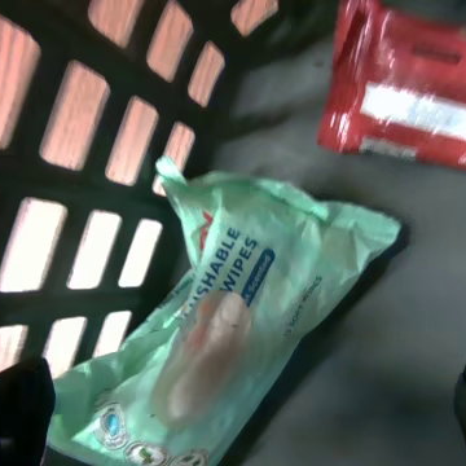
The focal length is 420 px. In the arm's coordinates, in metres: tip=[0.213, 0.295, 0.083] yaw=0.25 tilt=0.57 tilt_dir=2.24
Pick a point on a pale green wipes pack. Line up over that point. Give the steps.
Pale green wipes pack: at (225, 325)
Going straight down, the gripper lands at: (280, 350)
Offset right in the image ≈ -0.015 m
Offset up in the image ≈ 0.008 m
Image right, in the arm's axes = (cos(yaw), sin(yaw)) = (cos(0.25), sin(0.25)) = (0.969, 0.247)
Image up, in the arm's axes = (-sin(yaw), cos(yaw)) = (-0.247, 0.969)
Move = offset right × image right + offset up × image up = -0.015 × (0.969, 0.247) + 0.008 × (-0.247, 0.969) = (-0.017, 0.004) m
New position = tip + move = (0.213, 0.295) + (-0.017, 0.004) = (0.196, 0.299) m
Length of the move = √((-0.017)² + 0.004²) = 0.017 m
Lined up to begin with (within 0.02 m)? 0.017 < 0.02, so yes
